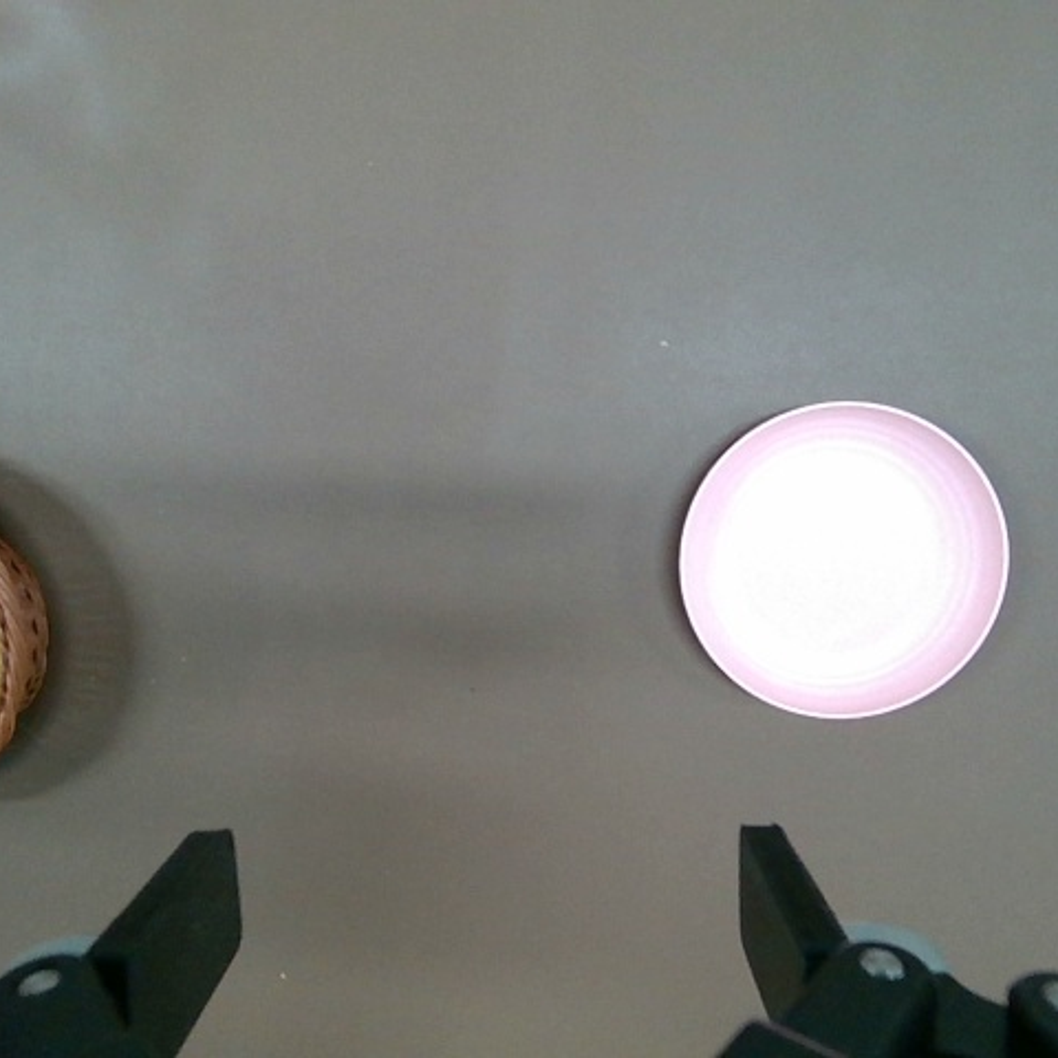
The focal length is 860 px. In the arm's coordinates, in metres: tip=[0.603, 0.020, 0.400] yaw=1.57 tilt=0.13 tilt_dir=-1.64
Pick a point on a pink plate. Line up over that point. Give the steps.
Pink plate: pixel (845, 545)
Going straight down, the gripper lands at: (600, 556)
Error right in the image ≈ 0.155 m
Error up in the image ≈ 0.009 m
Image right, in the arm's axes = (cos(yaw), sin(yaw)) = (cos(1.57), sin(1.57)) = (0.001, 1.000)
Image up, in the arm's axes = (-sin(yaw), cos(yaw)) = (-1.000, 0.001)
Move = error right · image right + error up · image up = 0.155 · (0.001, 1.000) + 0.009 · (-1.000, 0.001) = (-0.009, 0.155) m
New position = tip + move = (0.603, 0.020) + (-0.009, 0.155) = (0.594, 0.175) m
Length of the move = √((-0.009)² + 0.155²) = 0.155 m
Lined up to begin with (within 0.02 m)? 0.155 ≥ 0.02, so no
